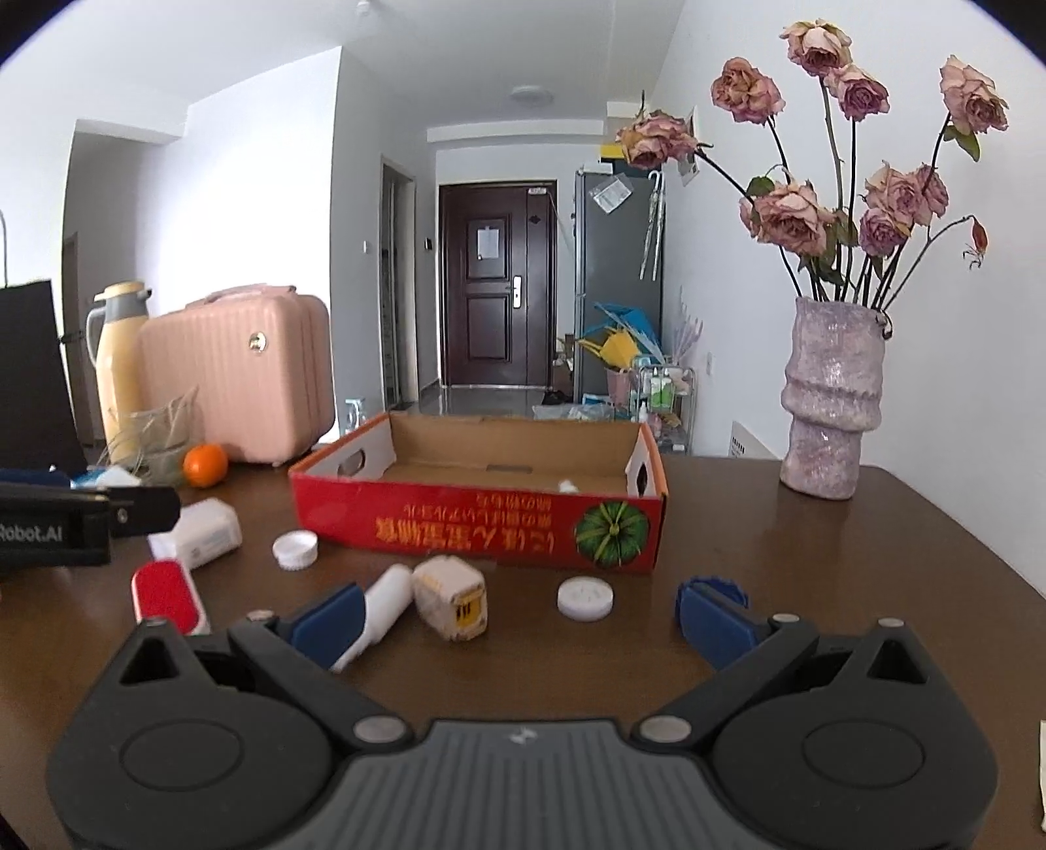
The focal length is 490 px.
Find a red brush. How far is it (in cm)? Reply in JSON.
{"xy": [167, 592], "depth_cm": 28.5}
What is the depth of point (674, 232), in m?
2.41
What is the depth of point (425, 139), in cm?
381.3
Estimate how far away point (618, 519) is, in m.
0.37
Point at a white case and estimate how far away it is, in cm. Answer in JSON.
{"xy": [200, 527], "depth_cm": 36.9}
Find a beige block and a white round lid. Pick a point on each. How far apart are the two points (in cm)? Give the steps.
Beige block: pixel (452, 605), depth ≈ 29.6 cm
White round lid: pixel (586, 599), depth ≈ 34.1 cm
Offset in the image plane ≈ 9.0 cm
Depth offset = 34.1 − 29.6 = 4.5 cm
Straight-line distance = √(offset in the image plane² + depth offset²) = √(9.0² + 4.5²) = 10.1 cm
